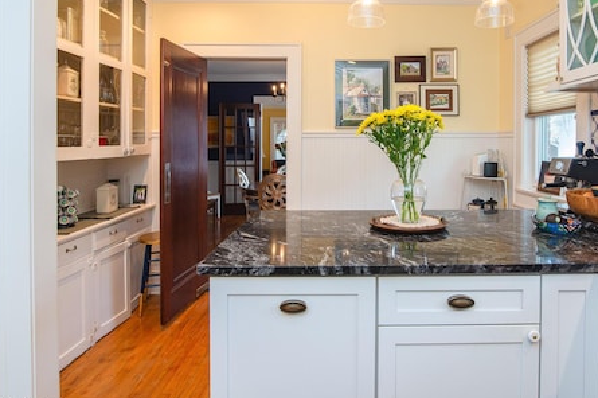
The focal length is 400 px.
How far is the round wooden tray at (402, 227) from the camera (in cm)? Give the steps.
Opposite edges: (369, 224), (446, 224)
True size ≈ 32.4 cm
Apparent size = 446 - 369 = 77 px
Distance = focal length × true size / apparent size = 400 × 32.4 / 77 = 168.3 cm
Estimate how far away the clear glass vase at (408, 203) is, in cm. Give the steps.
Opposite edges: (416, 179), (416, 223)
True size ≈ 18.9 cm
Apparent size = 223 - 179 = 44 px
Distance = focal length × true size / apparent size = 400 × 18.9 / 44 = 171.8 cm
